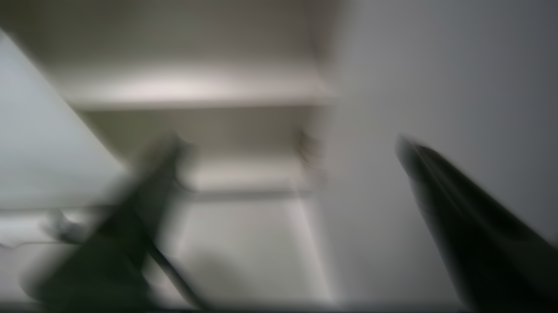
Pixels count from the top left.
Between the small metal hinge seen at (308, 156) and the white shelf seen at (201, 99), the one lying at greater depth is the small metal hinge.
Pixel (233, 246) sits 68 cm from the camera.
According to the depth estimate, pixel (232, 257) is 67 cm from the camera.
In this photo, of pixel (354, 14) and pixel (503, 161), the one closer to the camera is pixel (503, 161).
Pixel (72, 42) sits 46 cm from the camera.
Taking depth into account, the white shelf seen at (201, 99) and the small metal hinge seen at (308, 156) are 26 cm apart.
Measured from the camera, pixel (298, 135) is 70 cm away.
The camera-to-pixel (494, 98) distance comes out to 17 cm.
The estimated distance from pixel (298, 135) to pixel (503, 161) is 54 cm.
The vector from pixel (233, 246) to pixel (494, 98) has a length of 62 cm.
